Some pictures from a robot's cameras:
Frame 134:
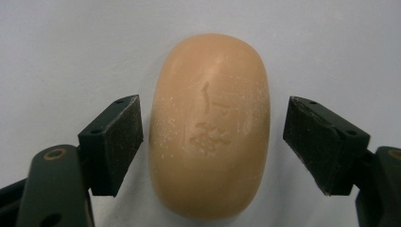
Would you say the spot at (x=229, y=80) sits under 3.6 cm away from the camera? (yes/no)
No.
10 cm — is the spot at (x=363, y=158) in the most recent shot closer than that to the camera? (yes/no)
Yes.
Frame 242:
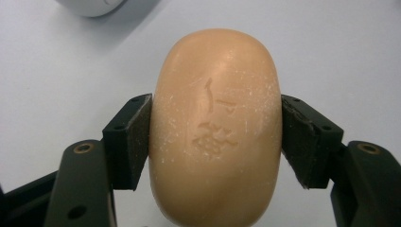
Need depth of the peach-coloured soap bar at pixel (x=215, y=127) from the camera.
Somewhere near 8.0 cm.
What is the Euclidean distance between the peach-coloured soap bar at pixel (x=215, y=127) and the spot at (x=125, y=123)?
They're about 3.4 cm apart.
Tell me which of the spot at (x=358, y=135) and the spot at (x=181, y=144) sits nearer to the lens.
The spot at (x=181, y=144), I think.
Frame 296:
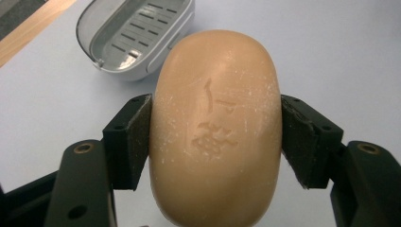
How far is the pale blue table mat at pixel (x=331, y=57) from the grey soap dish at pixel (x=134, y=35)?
They're about 22.3 cm apart.
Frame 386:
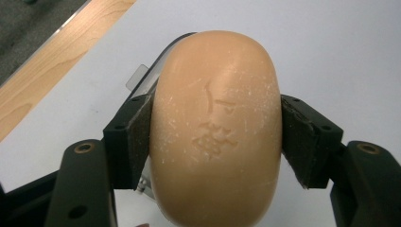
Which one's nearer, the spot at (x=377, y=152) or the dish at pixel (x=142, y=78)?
The spot at (x=377, y=152) is closest.
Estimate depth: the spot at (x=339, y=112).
Approximately 19.6 cm.
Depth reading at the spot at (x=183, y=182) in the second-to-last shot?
It's 8.0 cm away.
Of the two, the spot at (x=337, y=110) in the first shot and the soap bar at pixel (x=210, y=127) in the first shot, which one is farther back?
I'd go with the spot at (x=337, y=110) in the first shot.
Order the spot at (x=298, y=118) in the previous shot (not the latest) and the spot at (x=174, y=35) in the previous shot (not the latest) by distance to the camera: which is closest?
Closer: the spot at (x=298, y=118) in the previous shot (not the latest)
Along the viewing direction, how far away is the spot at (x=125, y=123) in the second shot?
It's roughly 7.7 cm from the lens.
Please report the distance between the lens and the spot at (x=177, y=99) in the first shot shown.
8.7 cm, roughly.
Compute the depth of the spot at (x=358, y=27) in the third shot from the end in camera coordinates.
Roughly 21.4 cm.
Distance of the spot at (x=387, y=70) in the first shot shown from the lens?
13.2 cm.
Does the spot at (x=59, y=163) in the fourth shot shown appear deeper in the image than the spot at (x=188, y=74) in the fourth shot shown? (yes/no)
Yes.
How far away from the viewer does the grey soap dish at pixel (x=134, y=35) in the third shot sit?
It's roughly 22.5 cm from the lens.
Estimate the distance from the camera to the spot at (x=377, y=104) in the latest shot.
Roughly 19.7 cm.
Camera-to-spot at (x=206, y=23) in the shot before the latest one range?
Roughly 25.8 cm.
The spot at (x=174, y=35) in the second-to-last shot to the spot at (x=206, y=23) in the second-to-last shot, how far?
Around 6.0 cm.
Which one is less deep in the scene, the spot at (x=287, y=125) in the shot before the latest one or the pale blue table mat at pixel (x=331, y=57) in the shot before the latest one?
Closer: the spot at (x=287, y=125) in the shot before the latest one
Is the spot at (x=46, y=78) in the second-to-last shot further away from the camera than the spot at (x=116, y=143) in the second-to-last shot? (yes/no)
Yes.
